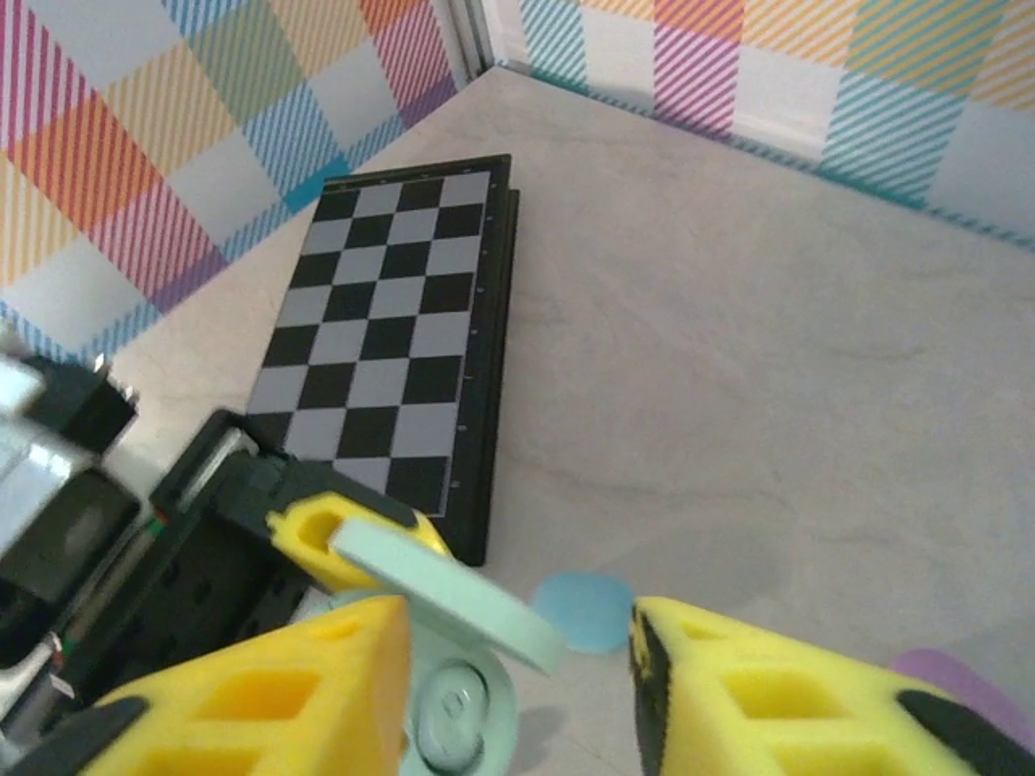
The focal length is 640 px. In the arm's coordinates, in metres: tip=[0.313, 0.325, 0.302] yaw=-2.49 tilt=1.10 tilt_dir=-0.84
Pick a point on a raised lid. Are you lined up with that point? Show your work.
Raised lid: pixel (461, 595)
Spot straight below the gripper: below the picture
Offset right in the picture ≈ -0.018 m
Offset up in the picture ≈ 0.016 m
Picture right, in the arm's axes = (cos(yaw), sin(yaw)) = (cos(-2.49), sin(-2.49)) = (-0.795, -0.606)
Picture up, in the arm's axes = (-sin(yaw), cos(yaw)) = (0.606, -0.795)
Move = offset right × picture right + offset up × picture up = -0.018 × (-0.795, -0.606) + 0.016 × (0.606, -0.795) = (0.024, -0.002) m
New position = tip + move = (0.313, 0.325) + (0.024, -0.002) = (0.337, 0.323) m
Length of the move = √(0.024² + (-0.002)²) = 0.024 m
Lined up (within 0.02 m)? 0.024 ≥ 0.02, so no
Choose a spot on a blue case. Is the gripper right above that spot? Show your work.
Blue case: pixel (584, 611)
Spot straight below the gripper: below the picture
Offset right in the picture ≈ -0.008 m
Offset up in the picture ≈ 0.082 m
Picture right, in the arm's axes = (cos(yaw), sin(yaw)) = (cos(-2.49), sin(-2.49)) = (-0.795, -0.606)
Picture up, in the arm's axes = (-sin(yaw), cos(yaw)) = (0.606, -0.795)
Move = offset right × picture right + offset up × picture up = -0.008 × (-0.795, -0.606) + 0.082 × (0.606, -0.795) = (0.056, -0.060) m
New position = tip + move = (0.313, 0.325) + (0.056, -0.060) = (0.369, 0.265) m
Length of the move = √(0.056² + (-0.060)²) = 0.082 m
Lined up (within 0.02 m)? 0.082 ≥ 0.02, so no
